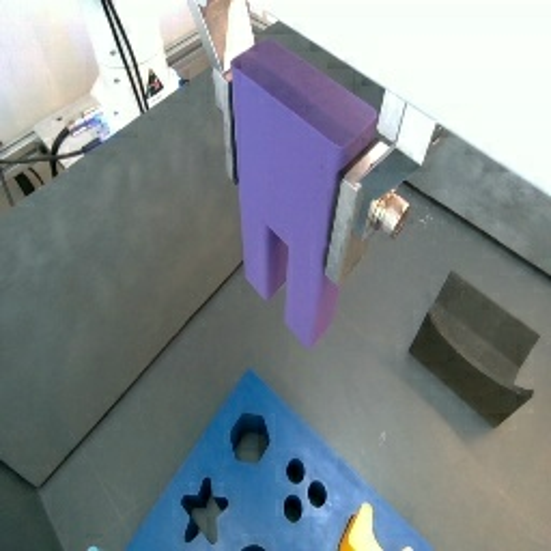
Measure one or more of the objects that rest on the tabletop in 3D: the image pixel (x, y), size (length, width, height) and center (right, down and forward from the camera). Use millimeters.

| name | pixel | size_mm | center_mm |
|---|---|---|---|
| black curved block | [474, 345] | [118, 111, 65] | [258, 62, 434] |

